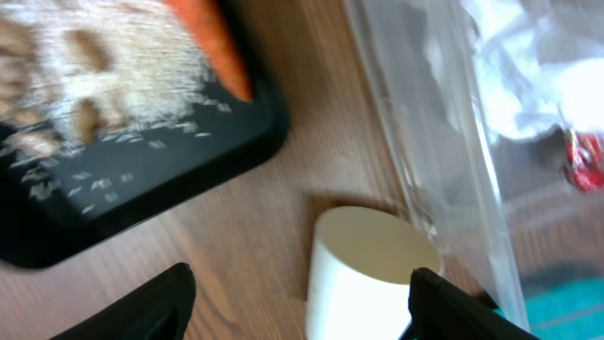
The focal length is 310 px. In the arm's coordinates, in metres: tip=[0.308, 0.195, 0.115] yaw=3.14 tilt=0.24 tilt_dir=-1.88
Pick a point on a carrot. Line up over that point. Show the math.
Carrot: pixel (198, 13)
Going straight down, the gripper lands at: (288, 179)
Error right in the image ≈ -0.049 m
Error up in the image ≈ 0.099 m
Image right, in the arm's axes = (cos(yaw), sin(yaw)) = (cos(3.14), sin(3.14)) = (-1.000, 0.002)
Image up, in the arm's axes = (-sin(yaw), cos(yaw)) = (-0.002, -1.000)
Move = error right × image right + error up × image up = -0.049 × (-1.000, 0.002) + 0.099 × (-0.002, -1.000) = (0.049, -0.099) m
Target = tip + move = (0.308, 0.195) + (0.049, -0.099) = (0.357, 0.096) m
Distance to move = √(0.049² + (-0.099)²) = 0.110 m
Already lined up (within 0.02 m)? 0.110 ≥ 0.02, so no
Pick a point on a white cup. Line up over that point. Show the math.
White cup: pixel (374, 311)
Going straight down, the gripper lands at: (288, 179)
Error right in the image ≈ 0.043 m
Error up in the image ≈ -0.054 m
Image right, in the arm's axes = (cos(yaw), sin(yaw)) = (cos(3.14), sin(3.14)) = (-1.000, 0.002)
Image up, in the arm's axes = (-sin(yaw), cos(yaw)) = (-0.002, -1.000)
Move = error right × image right + error up × image up = 0.043 × (-1.000, 0.002) + (-0.054) × (-0.002, -1.000) = (-0.043, 0.054) m
Target = tip + move = (0.308, 0.195) + (-0.043, 0.054) = (0.265, 0.249) m
Distance to move = √((-0.043)² + 0.054²) = 0.069 m
Already lined up (within 0.02 m)? 0.069 ≥ 0.02, so no
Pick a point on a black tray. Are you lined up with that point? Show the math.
Black tray: pixel (47, 230)
Going straight down, the gripper lands at: (288, 179)
Error right in the image ≈ -0.167 m
Error up in the image ≈ -0.035 m
Image right, in the arm's axes = (cos(yaw), sin(yaw)) = (cos(3.14), sin(3.14)) = (-1.000, 0.002)
Image up, in the arm's axes = (-sin(yaw), cos(yaw)) = (-0.002, -1.000)
Move = error right × image right + error up × image up = -0.167 × (-1.000, 0.002) + (-0.035) × (-0.002, -1.000) = (0.167, 0.035) m
Target = tip + move = (0.308, 0.195) + (0.167, 0.035) = (0.475, 0.230) m
Distance to move = √(0.167² + 0.035²) = 0.171 m
Lined up (within 0.02 m)? 0.171 ≥ 0.02, so no
